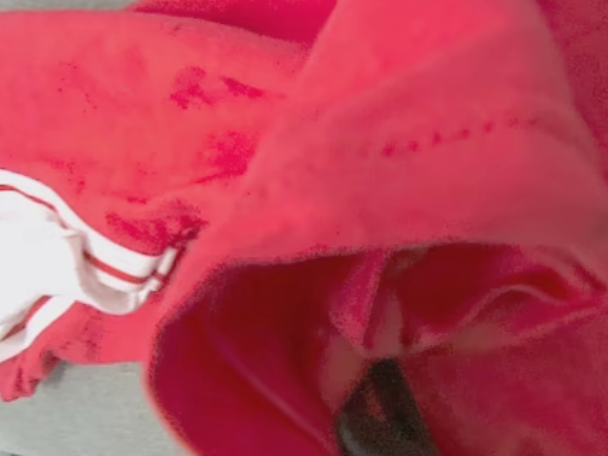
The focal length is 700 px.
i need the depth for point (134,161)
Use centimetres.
22.3
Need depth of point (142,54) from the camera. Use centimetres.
20.5
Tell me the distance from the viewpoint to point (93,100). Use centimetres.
22.4
